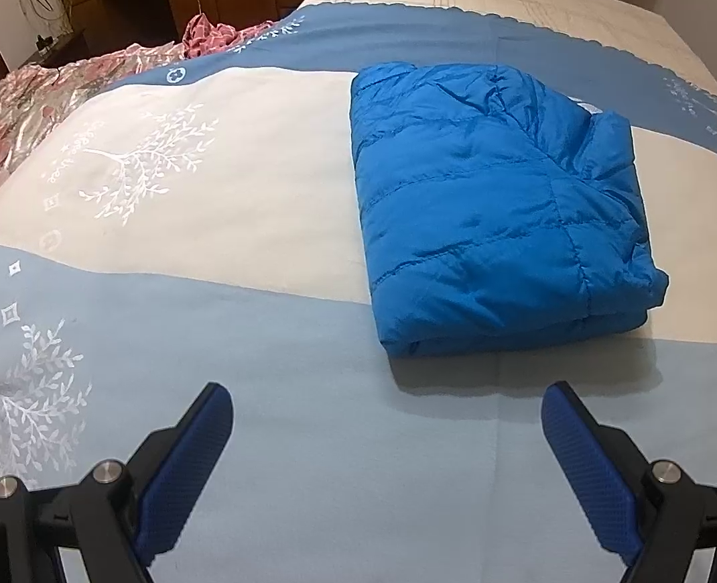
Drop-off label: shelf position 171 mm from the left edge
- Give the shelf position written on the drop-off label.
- The shelf position is 171 mm from the left edge.
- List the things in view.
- Folded blue quilted item, patterned bedding, pink fabric, gripper jaws
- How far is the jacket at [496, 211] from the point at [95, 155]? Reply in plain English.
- It comes to 20.5 inches.
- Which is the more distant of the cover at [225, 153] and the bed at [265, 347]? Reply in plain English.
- The cover is the farther one.
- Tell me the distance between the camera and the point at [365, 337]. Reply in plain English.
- Estimated at 12.9 inches.
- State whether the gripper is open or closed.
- The gripper is open.
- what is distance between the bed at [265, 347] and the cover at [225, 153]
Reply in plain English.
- The distance is about 9.9 inches.
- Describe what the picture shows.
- An open gripper is held over a bed with blue and cream leaf-patterned bedding, where a folded bright blue quilted item lies, with pink patterned fabric in the background.
